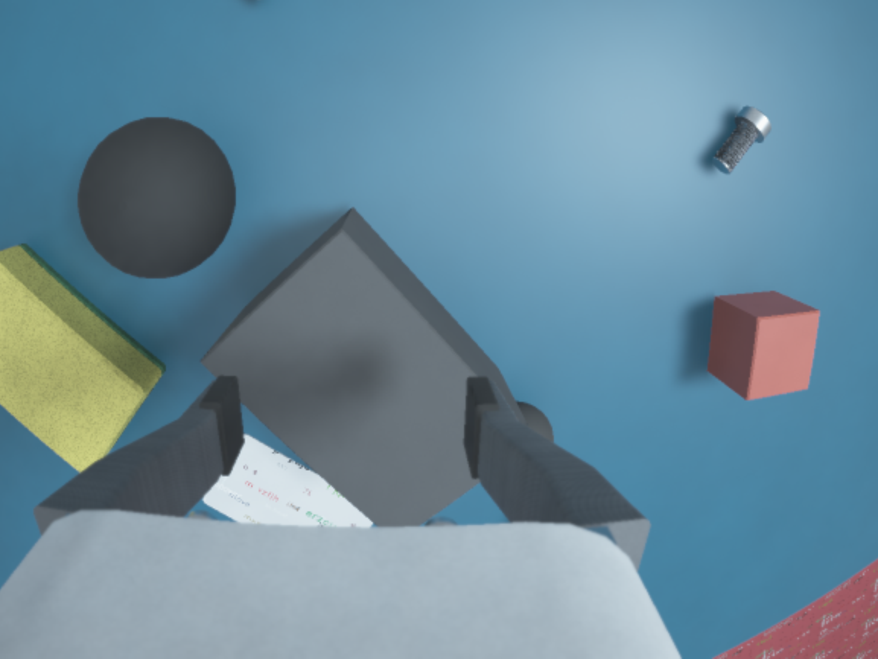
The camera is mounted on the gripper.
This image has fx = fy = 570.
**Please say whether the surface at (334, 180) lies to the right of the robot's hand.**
No.

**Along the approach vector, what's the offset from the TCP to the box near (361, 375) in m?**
0.047

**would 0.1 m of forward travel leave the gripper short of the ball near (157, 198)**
No.

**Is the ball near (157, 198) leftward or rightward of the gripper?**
left

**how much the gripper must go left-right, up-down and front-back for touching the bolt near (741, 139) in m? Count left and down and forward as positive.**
[-0.181, -0.080, +0.111]

